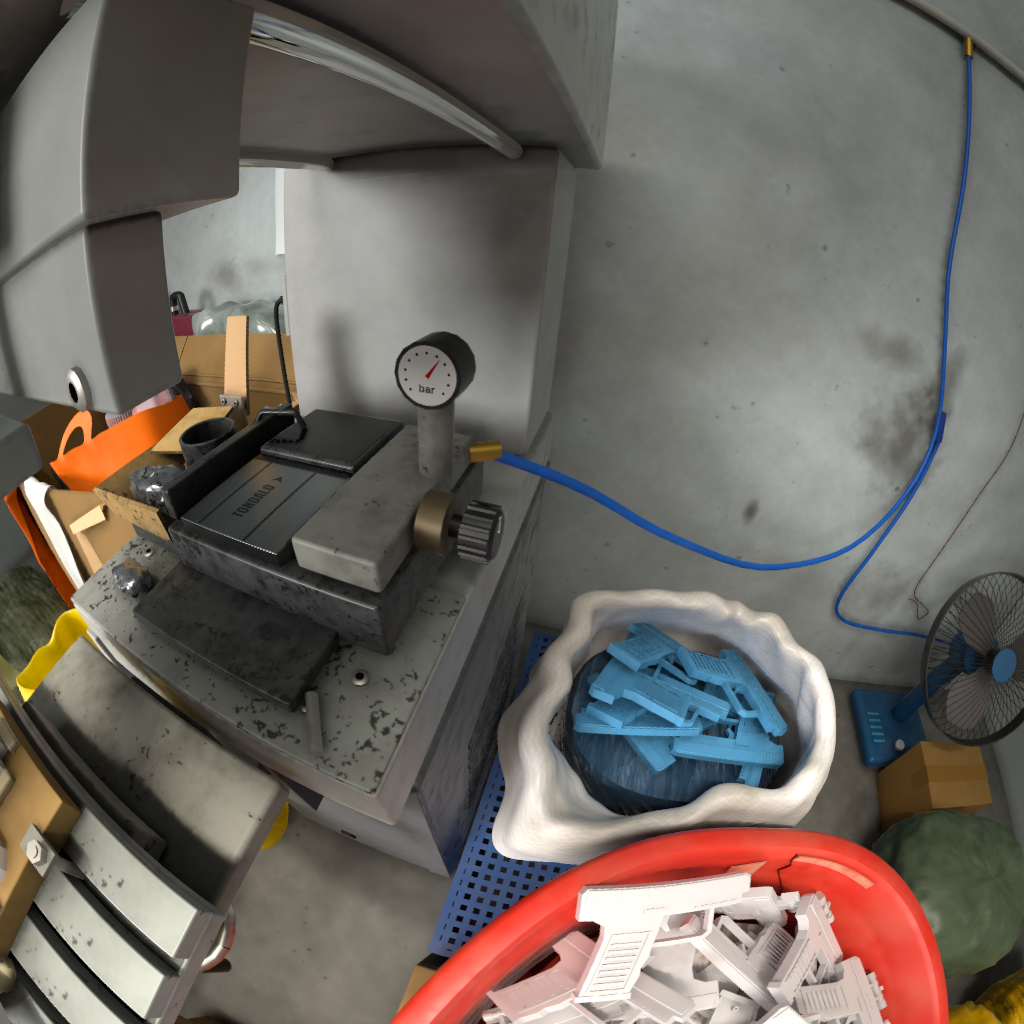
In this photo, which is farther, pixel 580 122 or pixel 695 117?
pixel 695 117

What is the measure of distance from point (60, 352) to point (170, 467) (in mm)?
280

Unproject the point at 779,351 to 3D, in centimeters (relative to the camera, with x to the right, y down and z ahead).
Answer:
(48.4, -29.0, 65.4)

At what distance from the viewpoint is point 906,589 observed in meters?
0.823

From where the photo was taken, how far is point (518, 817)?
1.253 feet

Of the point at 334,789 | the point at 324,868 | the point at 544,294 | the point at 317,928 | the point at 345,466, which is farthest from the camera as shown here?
the point at 324,868

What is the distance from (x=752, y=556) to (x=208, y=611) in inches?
39.91

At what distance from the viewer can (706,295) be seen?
0.643 m

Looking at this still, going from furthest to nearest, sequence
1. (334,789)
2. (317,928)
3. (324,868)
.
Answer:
1. (324,868)
2. (317,928)
3. (334,789)

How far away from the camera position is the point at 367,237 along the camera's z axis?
1.229 feet

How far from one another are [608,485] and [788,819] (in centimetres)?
70.7

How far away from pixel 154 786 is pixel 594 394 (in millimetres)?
836

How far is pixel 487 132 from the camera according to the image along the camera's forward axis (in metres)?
0.223

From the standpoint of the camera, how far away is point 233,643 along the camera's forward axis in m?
0.232

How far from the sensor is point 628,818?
0.381m

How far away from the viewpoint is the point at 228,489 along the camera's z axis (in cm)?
28.3

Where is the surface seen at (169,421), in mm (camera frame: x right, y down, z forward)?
(-503, -133, 497)

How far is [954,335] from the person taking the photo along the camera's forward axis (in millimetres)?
491

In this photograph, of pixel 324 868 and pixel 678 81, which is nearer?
pixel 678 81

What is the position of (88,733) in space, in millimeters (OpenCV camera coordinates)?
(-270, 141, 159)

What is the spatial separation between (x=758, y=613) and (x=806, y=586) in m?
0.610

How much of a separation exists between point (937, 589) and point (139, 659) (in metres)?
1.548

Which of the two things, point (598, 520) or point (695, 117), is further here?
point (598, 520)
